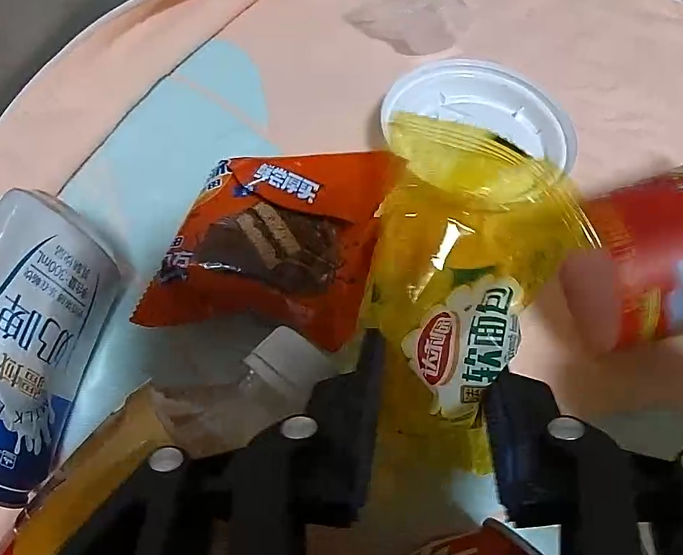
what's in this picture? A black gripper is over a cloth-covered surface holding packaged snacks, a can on the left, a clear capped bottle, a round white lid-like item and some red containers.
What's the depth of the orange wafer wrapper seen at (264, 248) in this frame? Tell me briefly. Close to 15 cm.
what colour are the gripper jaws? black with silver-grey pins
